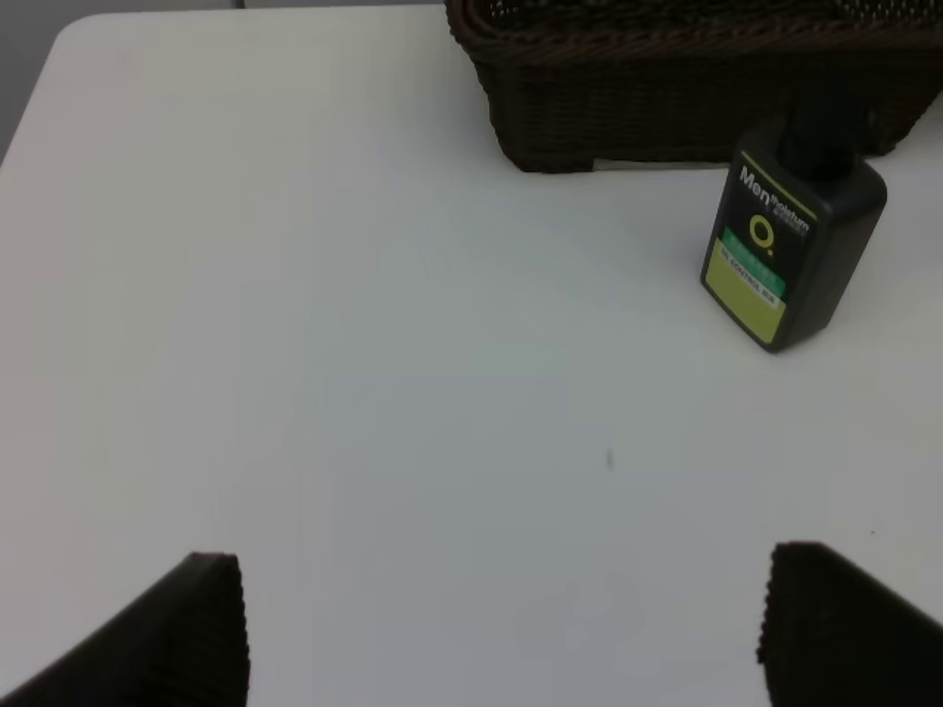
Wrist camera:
Does the dark green bottle located at (789, 243) come before or after the image centre in a right-to-left scan?

Before.

Is the dark green bottle located at (789, 243) neither left of the centre nor in the exact middle of the photo?

Yes.

Suppose a fan blew on the dark brown basket located at (635, 89) from the side that faces away from the centre of the picture. Which way would it get pushed, left or right?

Left.

